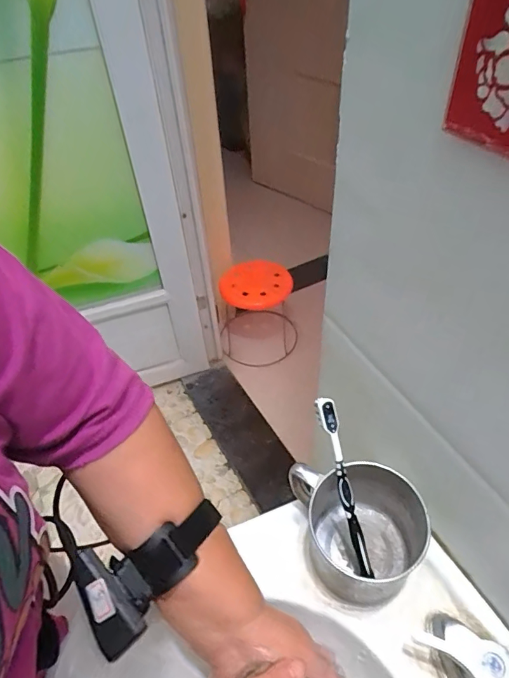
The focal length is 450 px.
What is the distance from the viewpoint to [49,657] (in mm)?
284

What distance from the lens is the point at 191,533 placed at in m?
0.318

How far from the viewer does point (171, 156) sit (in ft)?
3.455

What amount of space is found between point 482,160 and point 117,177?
951mm

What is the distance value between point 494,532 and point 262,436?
1.044 meters

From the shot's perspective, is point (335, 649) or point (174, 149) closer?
point (335, 649)

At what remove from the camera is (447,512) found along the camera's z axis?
367mm

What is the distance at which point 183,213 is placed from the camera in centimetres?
114.8

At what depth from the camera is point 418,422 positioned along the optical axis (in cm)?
35.7

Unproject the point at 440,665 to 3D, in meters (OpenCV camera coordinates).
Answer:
(0.142, 0.250, 0.344)

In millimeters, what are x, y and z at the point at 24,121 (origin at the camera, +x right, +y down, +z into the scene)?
(-435, -411, 851)

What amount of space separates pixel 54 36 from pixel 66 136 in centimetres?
17.6

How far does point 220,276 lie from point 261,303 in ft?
0.515

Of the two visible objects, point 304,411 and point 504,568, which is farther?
point 304,411

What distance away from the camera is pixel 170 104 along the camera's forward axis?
98.0cm

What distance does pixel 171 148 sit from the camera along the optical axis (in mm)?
1040

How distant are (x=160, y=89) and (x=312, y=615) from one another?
98.6cm

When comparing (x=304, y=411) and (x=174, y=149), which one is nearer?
(x=174, y=149)

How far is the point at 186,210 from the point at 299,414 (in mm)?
731

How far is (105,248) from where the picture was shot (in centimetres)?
108.7

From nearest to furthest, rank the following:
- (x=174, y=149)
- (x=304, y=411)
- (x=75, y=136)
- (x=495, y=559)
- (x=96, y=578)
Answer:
(x=96, y=578)
(x=495, y=559)
(x=75, y=136)
(x=174, y=149)
(x=304, y=411)

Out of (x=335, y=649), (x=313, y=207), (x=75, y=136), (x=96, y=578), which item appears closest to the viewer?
(x=96, y=578)

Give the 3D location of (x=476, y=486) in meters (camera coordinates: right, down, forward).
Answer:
(0.159, 0.106, 0.323)
